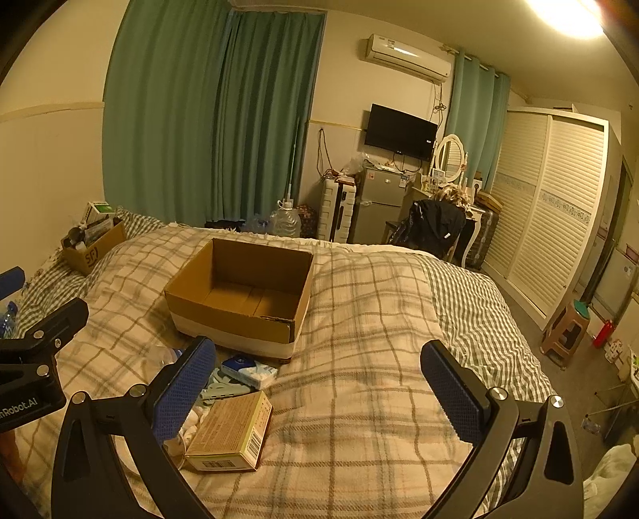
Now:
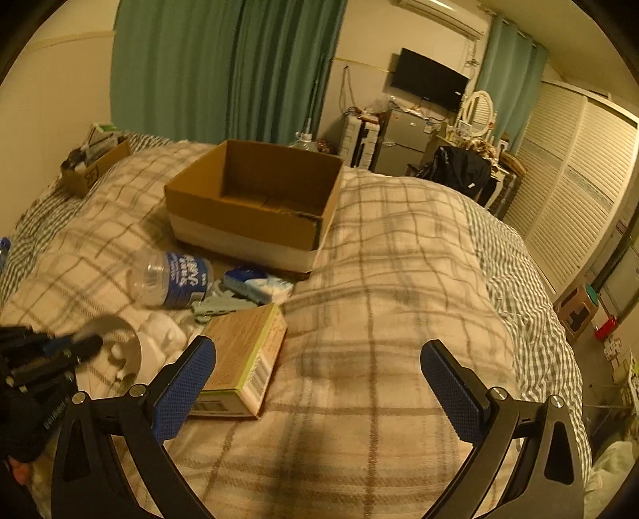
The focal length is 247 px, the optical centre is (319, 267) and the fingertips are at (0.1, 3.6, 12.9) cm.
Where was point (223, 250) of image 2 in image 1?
[217, 342]
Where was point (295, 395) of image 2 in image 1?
[279, 455]
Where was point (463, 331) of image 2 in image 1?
[410, 400]
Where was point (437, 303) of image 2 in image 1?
[392, 378]
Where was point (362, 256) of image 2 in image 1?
[333, 340]
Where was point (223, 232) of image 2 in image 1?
[217, 330]
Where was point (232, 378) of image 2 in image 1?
[236, 445]
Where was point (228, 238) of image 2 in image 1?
[221, 335]
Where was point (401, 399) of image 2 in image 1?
[352, 455]
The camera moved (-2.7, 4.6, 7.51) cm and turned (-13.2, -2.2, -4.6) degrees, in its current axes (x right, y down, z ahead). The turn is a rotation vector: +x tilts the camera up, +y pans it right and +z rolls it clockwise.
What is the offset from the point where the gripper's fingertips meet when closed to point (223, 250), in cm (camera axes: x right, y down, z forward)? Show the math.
Same point in image 1: (217, 342)
Lens distortion: too large to triangulate
Estimated depth ≈ 31.4 cm
Right of the camera ≈ -13.0 cm
Down from the camera ≈ -2.3 cm
From the fingertips = (right, down, depth) - fingertips = (-13.0, -2.3, 31.4) - (0.1, 3.6, 12.9) = (-13.1, -5.9, 18.5) cm
If I closed now, would that point be between the fingertips? no
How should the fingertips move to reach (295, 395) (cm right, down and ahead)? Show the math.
Same point in image 1: (279, 455)
Lens distortion: too large to triangulate
Estimated depth ≈ 14.7 cm
Right of the camera ≈ -1.6 cm
Down from the camera ≈ 8.4 cm
From the fingertips = (right, down, depth) - fingertips = (-1.6, 8.4, 14.7) - (0.1, 3.6, 12.9) = (-1.7, 4.8, 1.8) cm
If I closed now, would that point be between the fingertips? no
